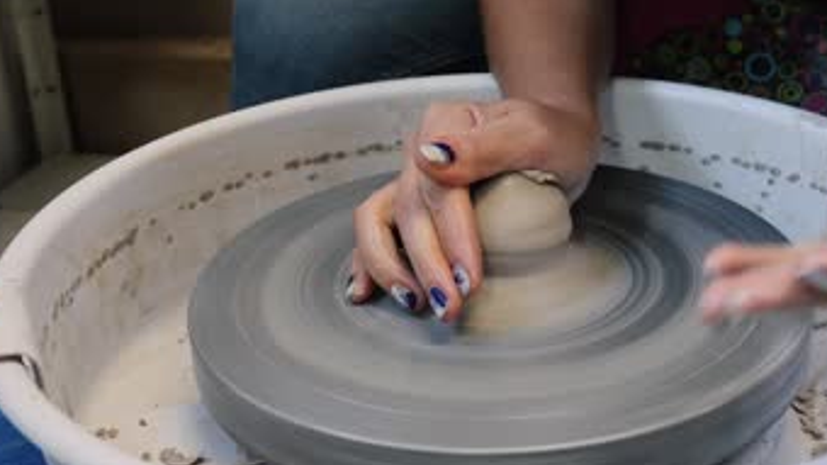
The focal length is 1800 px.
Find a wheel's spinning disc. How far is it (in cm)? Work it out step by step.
Pixel: (492, 388)
Endpoints: (195, 363), (803, 359)
Apparent size = √((803 − 195)² + (363 − 359)²) = 608 px
Real size ≈ 30.0 cm
Distance from the camera = focal length × real size ÷ apparent size = 1800 × 30.0 ÷ 608 = 88.8 cm
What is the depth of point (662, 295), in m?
0.951
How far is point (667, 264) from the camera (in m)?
0.983
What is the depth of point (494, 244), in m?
0.939
